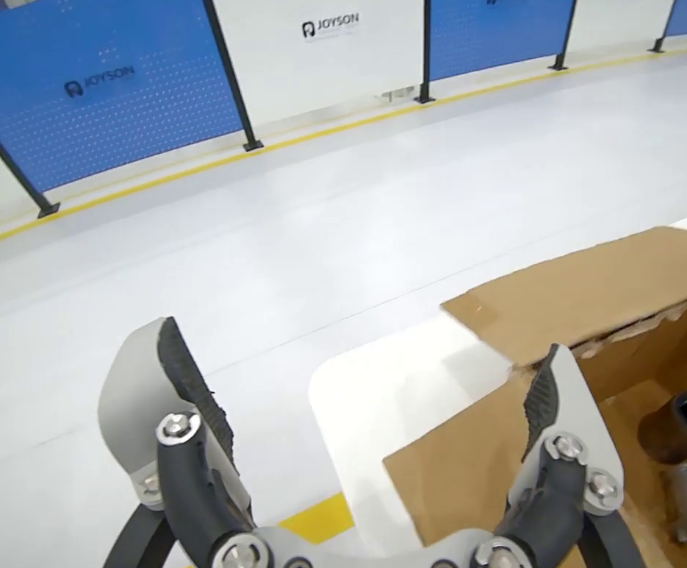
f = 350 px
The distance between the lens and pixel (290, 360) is 1.29 m.
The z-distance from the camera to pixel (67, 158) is 2.29 m.
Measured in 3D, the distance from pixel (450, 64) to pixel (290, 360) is 2.72 m.
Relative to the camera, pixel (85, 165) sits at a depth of 2.35 m.
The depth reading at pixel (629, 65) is 3.16 m.
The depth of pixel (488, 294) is 0.33 m.
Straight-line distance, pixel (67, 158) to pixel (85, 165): 0.10 m.
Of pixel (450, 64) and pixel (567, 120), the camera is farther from pixel (450, 64).
